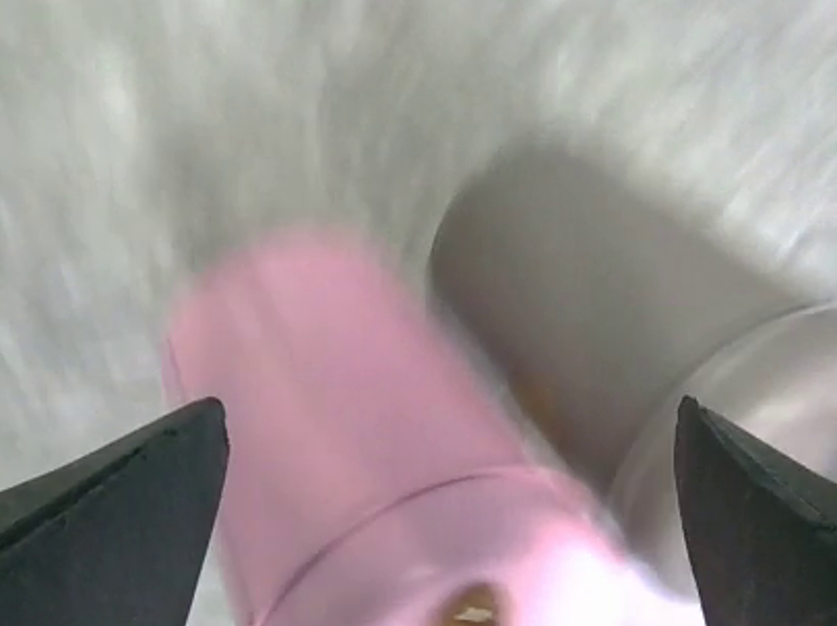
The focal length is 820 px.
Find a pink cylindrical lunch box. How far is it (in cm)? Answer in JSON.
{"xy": [424, 579], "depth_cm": 19.0}
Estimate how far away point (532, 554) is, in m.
0.200
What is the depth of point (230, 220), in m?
0.293
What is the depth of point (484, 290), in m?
0.305
